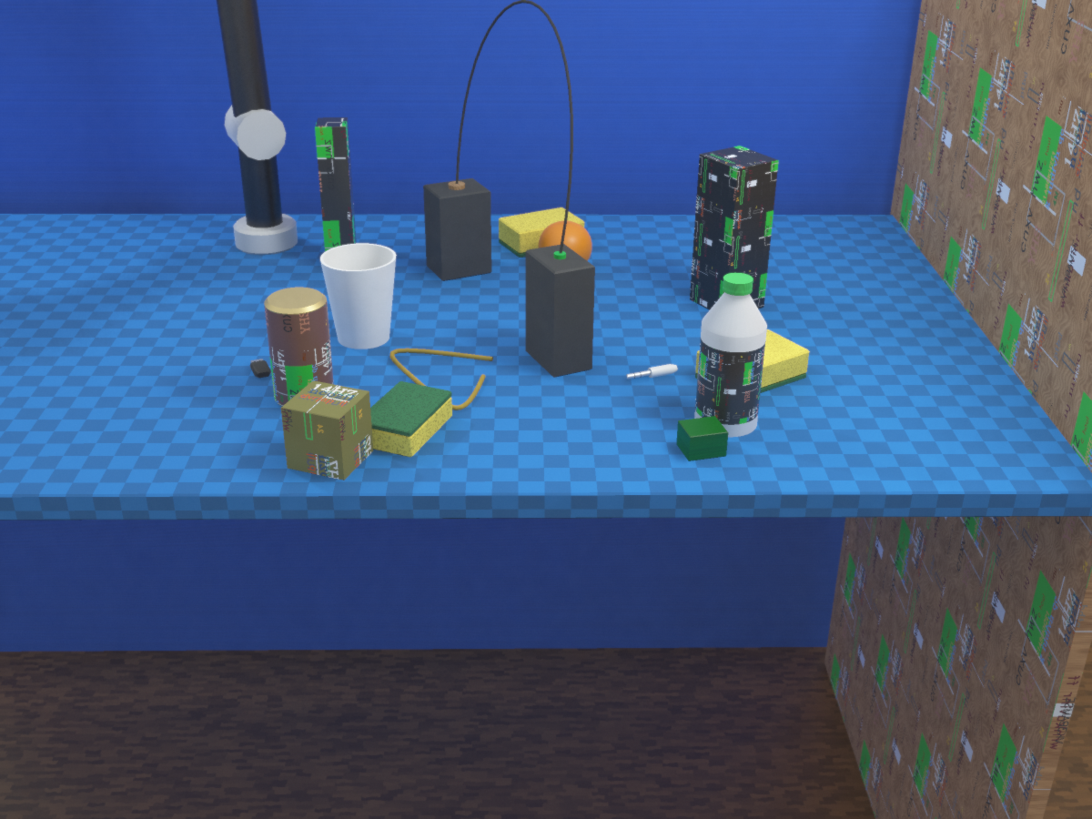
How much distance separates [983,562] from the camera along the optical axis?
1.563 metres

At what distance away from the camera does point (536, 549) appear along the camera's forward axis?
2.302 meters

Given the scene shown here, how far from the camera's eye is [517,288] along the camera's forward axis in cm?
167.1

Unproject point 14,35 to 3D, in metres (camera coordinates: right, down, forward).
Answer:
(-0.787, -0.553, 1.845)

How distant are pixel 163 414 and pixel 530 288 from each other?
43.4 cm

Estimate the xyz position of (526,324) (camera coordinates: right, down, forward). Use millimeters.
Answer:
(-23, -101, 1480)

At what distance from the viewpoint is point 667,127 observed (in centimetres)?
192.9

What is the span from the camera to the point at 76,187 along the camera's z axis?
1.957 meters

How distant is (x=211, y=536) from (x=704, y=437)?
1284 mm

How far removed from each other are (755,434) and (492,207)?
804mm

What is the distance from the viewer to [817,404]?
54.72 inches

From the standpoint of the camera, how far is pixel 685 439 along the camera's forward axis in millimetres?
1278

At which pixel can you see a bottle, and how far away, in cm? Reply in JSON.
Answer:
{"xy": [732, 358], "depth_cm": 128.0}

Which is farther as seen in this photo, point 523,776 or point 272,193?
point 523,776

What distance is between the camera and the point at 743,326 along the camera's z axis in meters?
1.269

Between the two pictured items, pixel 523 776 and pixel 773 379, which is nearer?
pixel 773 379

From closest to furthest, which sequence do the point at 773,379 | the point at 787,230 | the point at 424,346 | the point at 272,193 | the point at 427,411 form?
the point at 427,411, the point at 773,379, the point at 424,346, the point at 272,193, the point at 787,230

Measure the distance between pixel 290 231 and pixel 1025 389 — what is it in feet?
3.295
